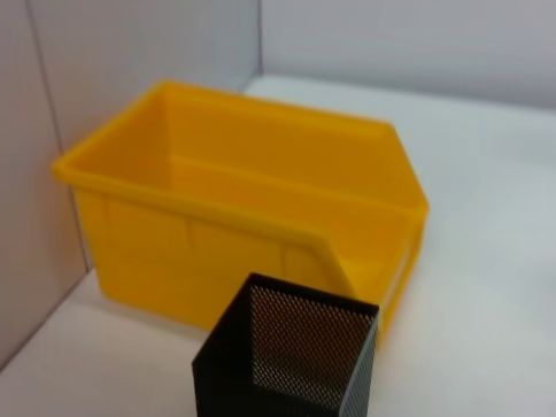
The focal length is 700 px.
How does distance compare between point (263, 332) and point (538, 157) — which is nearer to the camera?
point (263, 332)

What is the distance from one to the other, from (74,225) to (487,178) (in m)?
0.370

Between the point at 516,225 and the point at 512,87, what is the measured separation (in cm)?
25.3

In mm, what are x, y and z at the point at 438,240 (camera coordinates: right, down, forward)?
(130, 26, 574)

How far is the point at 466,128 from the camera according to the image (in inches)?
28.57

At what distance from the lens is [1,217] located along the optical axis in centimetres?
43.1

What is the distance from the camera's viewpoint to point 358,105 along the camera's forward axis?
2.531 ft

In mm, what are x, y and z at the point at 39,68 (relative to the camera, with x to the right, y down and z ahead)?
(-149, -88, 440)

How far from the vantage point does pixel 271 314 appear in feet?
1.242

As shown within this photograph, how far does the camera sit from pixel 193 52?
653 mm

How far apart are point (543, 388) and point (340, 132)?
8.40 inches

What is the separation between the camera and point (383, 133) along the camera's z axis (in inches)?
18.96

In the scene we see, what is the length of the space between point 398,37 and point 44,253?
47.7 cm

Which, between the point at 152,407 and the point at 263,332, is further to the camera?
the point at 152,407

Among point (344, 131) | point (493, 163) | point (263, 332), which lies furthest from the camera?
point (493, 163)

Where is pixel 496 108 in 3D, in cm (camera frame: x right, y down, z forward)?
(23.2, -10.6, 76.0)

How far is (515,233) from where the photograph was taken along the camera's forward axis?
58.3 centimetres

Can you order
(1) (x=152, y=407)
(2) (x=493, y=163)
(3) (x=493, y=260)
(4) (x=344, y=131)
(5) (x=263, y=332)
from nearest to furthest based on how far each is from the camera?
(5) (x=263, y=332)
(1) (x=152, y=407)
(4) (x=344, y=131)
(3) (x=493, y=260)
(2) (x=493, y=163)

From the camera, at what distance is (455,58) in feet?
2.571

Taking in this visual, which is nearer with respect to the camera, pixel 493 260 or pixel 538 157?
pixel 493 260

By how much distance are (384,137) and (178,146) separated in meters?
0.165

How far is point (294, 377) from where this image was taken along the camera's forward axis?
15.77 inches

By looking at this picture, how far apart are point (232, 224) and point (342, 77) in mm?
468
